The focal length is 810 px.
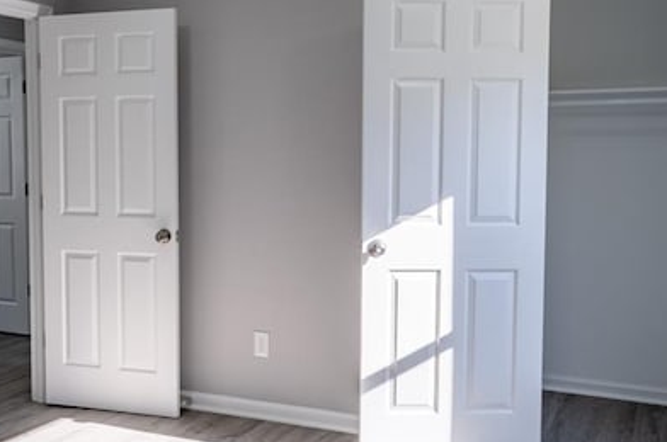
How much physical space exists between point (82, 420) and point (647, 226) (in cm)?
313

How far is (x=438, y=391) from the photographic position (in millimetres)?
3502

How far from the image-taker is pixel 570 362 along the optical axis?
4.66 meters

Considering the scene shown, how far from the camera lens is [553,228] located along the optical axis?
4646mm

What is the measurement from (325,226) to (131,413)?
143 centimetres

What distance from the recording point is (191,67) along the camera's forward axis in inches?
162

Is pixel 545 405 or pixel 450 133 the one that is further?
pixel 545 405

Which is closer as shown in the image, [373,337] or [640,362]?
[373,337]

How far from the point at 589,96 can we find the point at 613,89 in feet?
0.40

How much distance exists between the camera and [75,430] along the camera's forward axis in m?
3.89

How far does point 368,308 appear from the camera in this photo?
11.4ft

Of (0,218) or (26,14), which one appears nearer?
(26,14)

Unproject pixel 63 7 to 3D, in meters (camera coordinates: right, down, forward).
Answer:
(-1.50, -1.19, 4.37)

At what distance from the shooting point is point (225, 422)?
13.3 feet

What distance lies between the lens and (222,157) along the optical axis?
4103 mm

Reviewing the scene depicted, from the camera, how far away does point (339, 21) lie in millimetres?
3821

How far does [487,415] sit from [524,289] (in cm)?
56

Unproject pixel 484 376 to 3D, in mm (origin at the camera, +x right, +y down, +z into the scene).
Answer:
(638, 664, 3518)

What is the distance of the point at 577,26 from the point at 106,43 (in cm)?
252

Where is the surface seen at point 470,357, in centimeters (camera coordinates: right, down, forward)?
(58, 58, 351)

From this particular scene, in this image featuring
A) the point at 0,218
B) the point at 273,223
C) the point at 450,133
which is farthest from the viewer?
the point at 0,218

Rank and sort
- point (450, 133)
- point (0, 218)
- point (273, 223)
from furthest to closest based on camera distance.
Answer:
point (0, 218) → point (273, 223) → point (450, 133)

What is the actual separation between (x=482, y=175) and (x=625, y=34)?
155 cm
